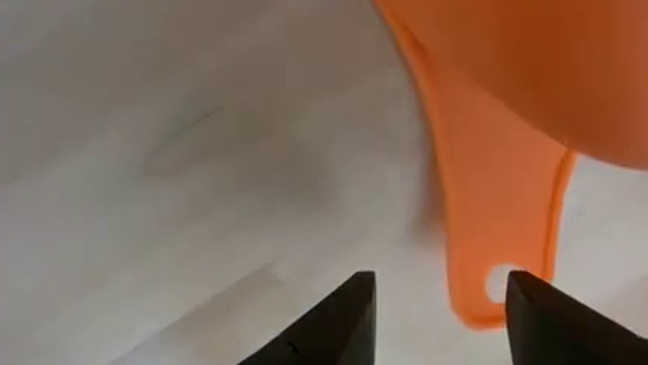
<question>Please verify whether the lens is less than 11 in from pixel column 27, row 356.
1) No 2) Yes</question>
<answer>2</answer>
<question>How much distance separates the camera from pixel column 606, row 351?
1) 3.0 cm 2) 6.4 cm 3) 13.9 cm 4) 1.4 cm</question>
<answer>2</answer>
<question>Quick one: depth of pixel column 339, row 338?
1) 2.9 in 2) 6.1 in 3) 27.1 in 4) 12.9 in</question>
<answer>1</answer>
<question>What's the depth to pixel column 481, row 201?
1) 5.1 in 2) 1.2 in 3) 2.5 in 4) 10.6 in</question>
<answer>1</answer>
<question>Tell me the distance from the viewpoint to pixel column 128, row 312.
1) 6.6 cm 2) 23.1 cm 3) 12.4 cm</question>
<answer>3</answer>
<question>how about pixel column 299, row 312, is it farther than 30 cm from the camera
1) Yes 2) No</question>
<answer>2</answer>
